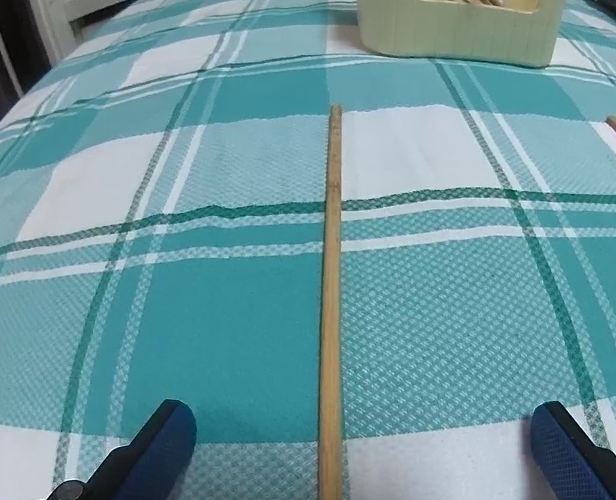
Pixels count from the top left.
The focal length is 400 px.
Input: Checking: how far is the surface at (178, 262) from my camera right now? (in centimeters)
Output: 15.3 cm.
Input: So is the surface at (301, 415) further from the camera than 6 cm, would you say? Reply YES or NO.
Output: YES.
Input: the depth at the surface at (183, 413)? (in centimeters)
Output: 10.1 cm.
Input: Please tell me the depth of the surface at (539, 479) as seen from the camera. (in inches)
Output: 3.3 in.
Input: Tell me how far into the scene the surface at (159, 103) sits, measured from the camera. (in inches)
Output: 10.0 in.
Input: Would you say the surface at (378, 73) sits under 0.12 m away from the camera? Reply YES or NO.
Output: NO.
